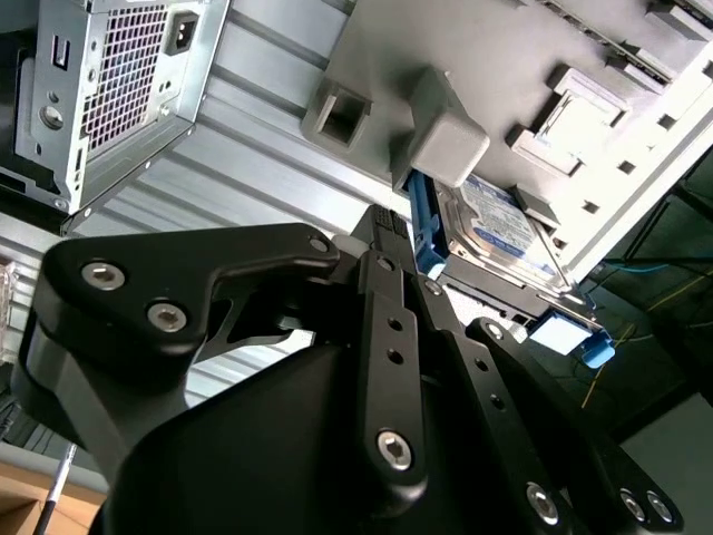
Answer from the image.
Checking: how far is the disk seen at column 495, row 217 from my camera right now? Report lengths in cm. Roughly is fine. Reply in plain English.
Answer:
The disk seen at column 495, row 217 is at a depth of 28 centimeters.
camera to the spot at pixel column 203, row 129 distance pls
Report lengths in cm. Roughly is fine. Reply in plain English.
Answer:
The range from the camera to the spot at pixel column 203, row 129 is 35 centimeters.
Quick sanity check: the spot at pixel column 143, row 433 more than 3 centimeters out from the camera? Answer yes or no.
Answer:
yes
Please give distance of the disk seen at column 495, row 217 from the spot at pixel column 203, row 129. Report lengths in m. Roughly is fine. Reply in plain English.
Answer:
In the real scene, the disk seen at column 495, row 217 and the spot at pixel column 203, row 129 are separated by 0.23 meters, point to point.
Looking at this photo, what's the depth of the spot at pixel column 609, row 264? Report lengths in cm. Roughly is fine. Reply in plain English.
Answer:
From the lens, the spot at pixel column 609, row 264 is about 128 centimeters away.
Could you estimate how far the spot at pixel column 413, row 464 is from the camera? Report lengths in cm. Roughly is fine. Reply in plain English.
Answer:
The spot at pixel column 413, row 464 appears at a camera distance of 6 centimeters.
